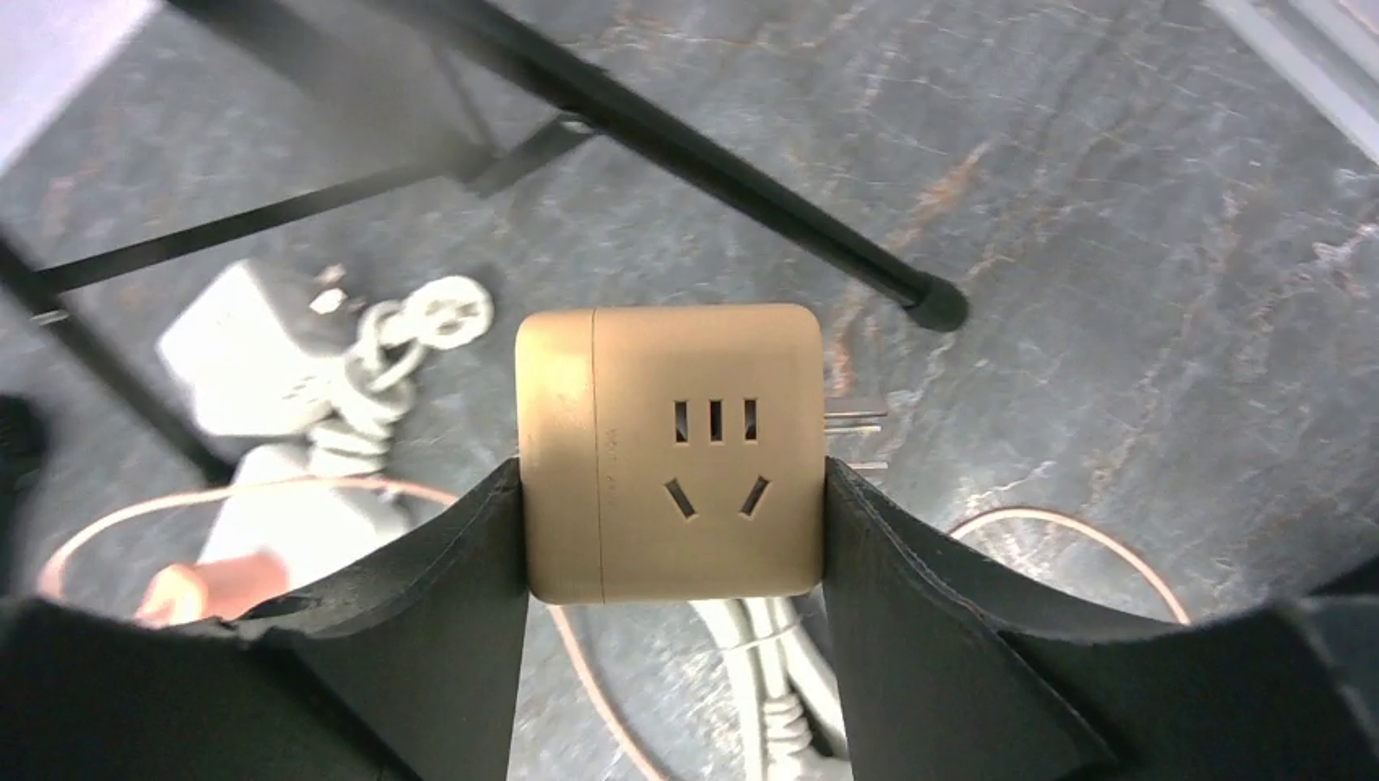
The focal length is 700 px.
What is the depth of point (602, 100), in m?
0.166
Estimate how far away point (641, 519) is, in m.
0.128
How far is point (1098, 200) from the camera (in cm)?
25.2
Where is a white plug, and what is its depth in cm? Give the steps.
Position in the image: (251, 349)
Edge pixels: (198, 296), (323, 417)
Size in the image = sqrt((323 - 198)^2 + (417 - 296)^2) = 174 px
Actual size: about 7.1 cm
Distance = focal length * actual size / size in the image = 700 * 7.1 / 174 = 28.6 cm
